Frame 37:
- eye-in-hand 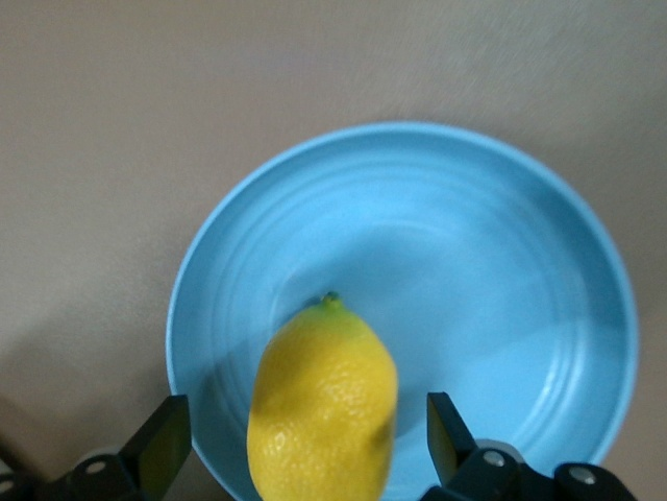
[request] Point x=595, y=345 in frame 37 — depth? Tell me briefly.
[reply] The depth of point x=595, y=345 in frame 37 is 17.5 centimeters.
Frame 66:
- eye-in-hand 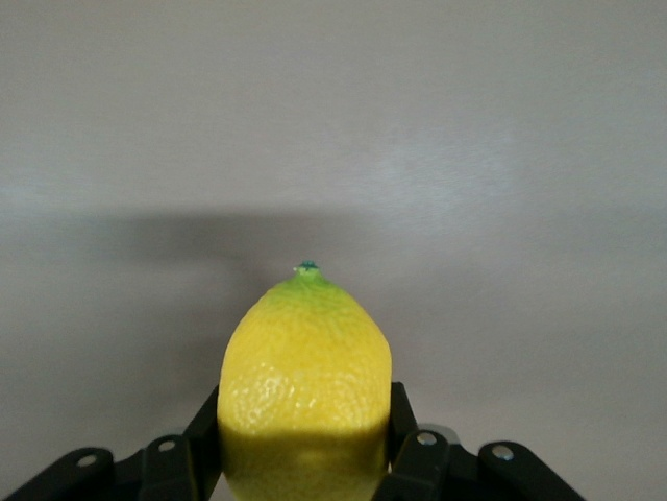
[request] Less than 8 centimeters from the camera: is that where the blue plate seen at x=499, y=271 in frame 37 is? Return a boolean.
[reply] False
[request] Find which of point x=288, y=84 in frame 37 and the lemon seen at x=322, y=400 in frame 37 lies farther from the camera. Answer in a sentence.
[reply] Between point x=288, y=84 in frame 37 and the lemon seen at x=322, y=400 in frame 37, the greater distance from the camera belongs to point x=288, y=84 in frame 37.
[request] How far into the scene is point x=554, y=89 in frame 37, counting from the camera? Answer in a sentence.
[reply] The z-distance from the camera to point x=554, y=89 in frame 37 is 17.3 centimeters.
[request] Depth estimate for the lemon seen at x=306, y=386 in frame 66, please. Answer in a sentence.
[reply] The range from the camera to the lemon seen at x=306, y=386 in frame 66 is 11.3 centimeters.
